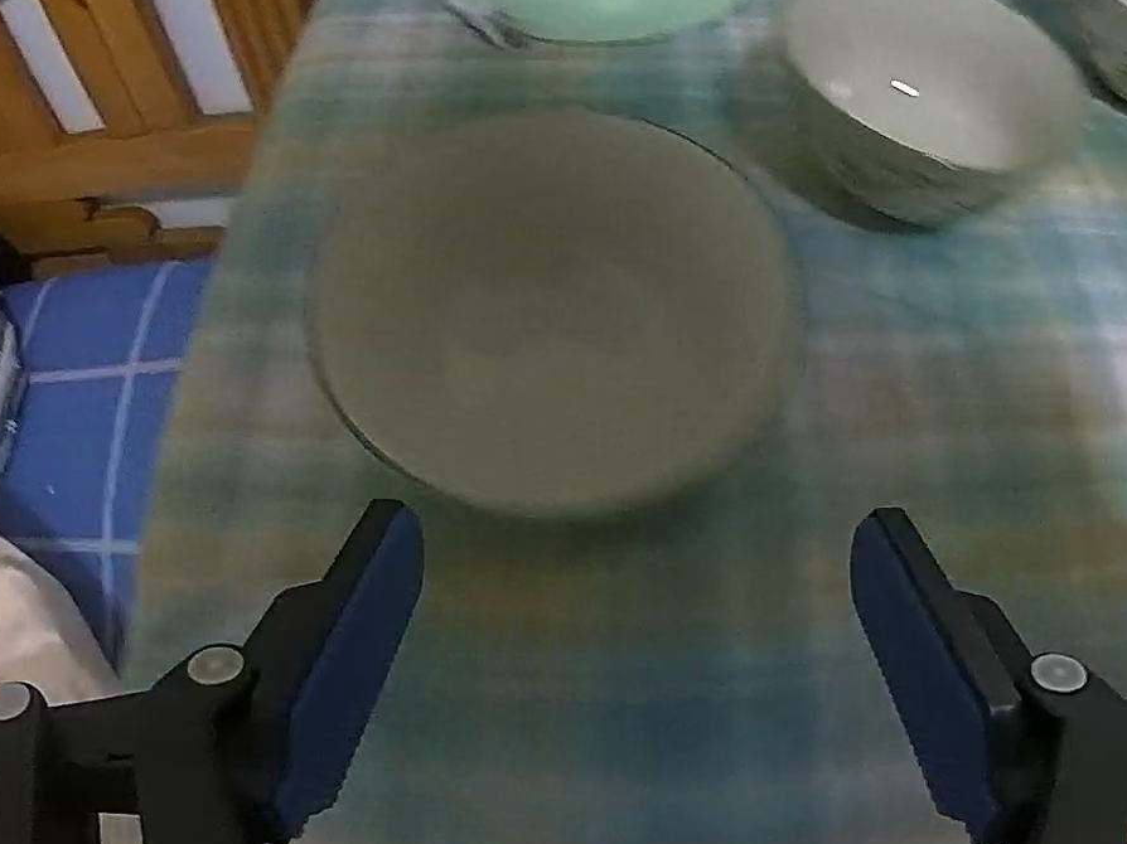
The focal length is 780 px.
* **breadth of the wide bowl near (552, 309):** 123 millimeters
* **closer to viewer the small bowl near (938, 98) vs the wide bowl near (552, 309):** The wide bowl
